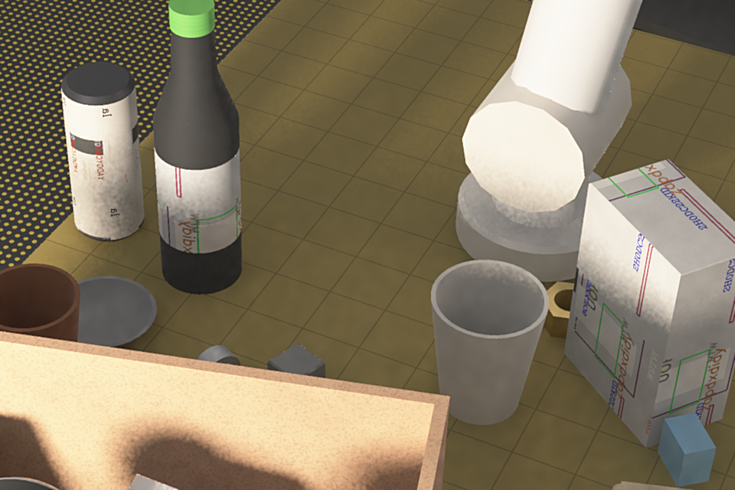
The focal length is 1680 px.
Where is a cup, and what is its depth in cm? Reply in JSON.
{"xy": [483, 360], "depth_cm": 109.3}
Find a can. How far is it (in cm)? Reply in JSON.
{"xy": [103, 150], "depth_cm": 122.0}
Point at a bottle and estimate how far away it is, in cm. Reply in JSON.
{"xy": [197, 160], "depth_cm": 115.8}
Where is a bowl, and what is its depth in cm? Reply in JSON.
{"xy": [113, 311], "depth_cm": 121.4}
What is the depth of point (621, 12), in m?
1.129
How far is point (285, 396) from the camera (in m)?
0.936
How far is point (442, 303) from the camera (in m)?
1.131
